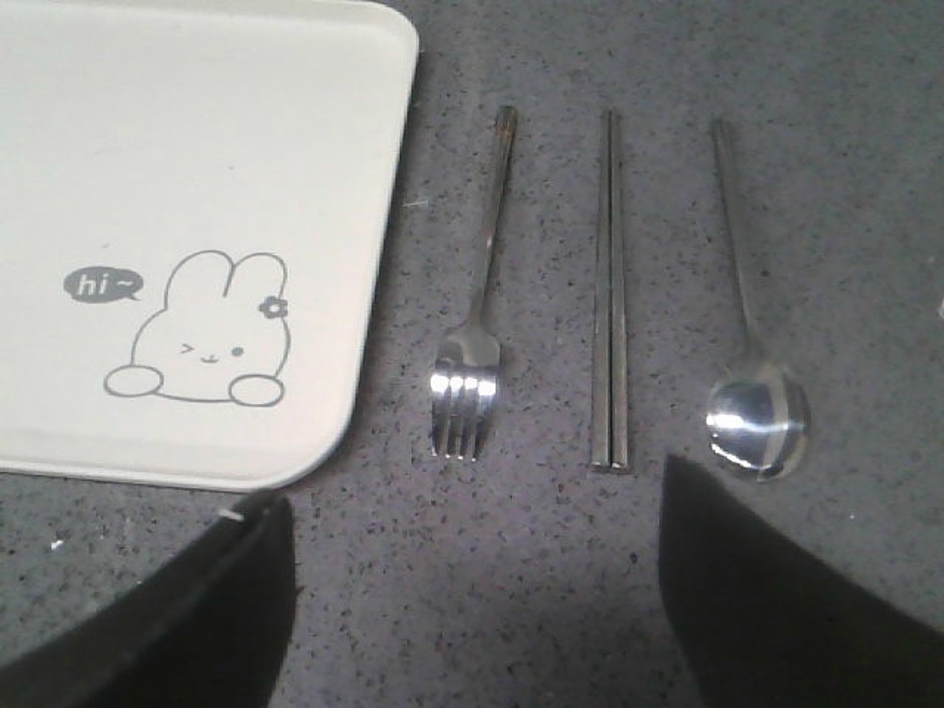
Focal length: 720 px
How far are the gripper fingertips from the tray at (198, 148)? Measure in m. No need to be exact.
Answer:
The tray is 0.28m away.
Is the gripper currently to the right of the spoon, so that it must move left? Answer yes or no.
Answer:
no
If the end effector travels 0.3m straight along where it's pointed, does it stop short of the spoon? Answer yes or no.
Answer:
no
fingers to the fork how far
Measure in m. No need to be exact.
Answer:
Around 0.16m to the fork.
